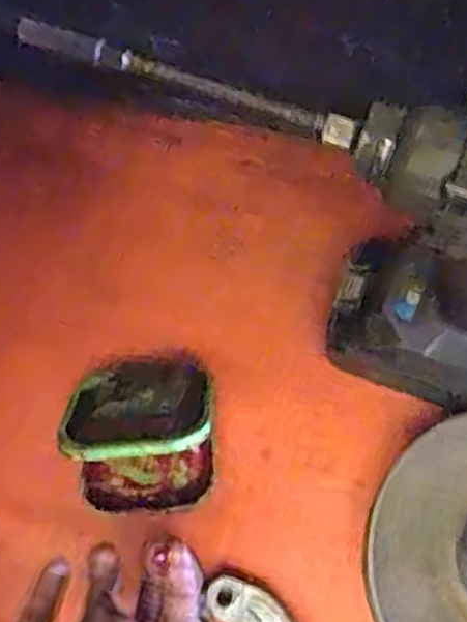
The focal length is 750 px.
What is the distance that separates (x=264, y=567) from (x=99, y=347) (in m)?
0.180

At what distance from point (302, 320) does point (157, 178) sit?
14.9cm

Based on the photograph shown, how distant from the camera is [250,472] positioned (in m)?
0.473

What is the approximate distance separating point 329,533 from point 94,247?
0.817ft

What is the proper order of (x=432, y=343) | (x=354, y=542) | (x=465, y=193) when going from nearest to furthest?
(x=465, y=193) < (x=432, y=343) < (x=354, y=542)

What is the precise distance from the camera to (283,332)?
507 mm

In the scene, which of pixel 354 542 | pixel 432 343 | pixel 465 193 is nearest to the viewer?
pixel 465 193

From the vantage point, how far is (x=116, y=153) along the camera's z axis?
55.0 cm

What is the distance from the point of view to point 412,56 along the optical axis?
43.4 centimetres

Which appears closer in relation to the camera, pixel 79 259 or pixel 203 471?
pixel 203 471

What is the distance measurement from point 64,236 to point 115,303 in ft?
0.202

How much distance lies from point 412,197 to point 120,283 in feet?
0.978

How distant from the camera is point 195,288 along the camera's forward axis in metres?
0.530

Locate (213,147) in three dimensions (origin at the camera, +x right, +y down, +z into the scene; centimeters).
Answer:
(-1.5, -12.0, 54.4)

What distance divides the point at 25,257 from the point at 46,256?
14 mm

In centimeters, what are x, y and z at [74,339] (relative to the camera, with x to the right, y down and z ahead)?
(-10.7, 1.8, 53.0)

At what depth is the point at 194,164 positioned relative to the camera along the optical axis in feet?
1.788

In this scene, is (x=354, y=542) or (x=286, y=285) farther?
(x=286, y=285)

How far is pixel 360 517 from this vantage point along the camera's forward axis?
18.02 inches

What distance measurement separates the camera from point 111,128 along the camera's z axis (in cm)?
55.0

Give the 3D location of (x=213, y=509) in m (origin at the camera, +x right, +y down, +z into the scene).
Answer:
(-0.010, 0.115, 0.464)

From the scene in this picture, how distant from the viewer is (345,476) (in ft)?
1.533

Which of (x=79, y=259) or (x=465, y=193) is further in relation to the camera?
(x=79, y=259)
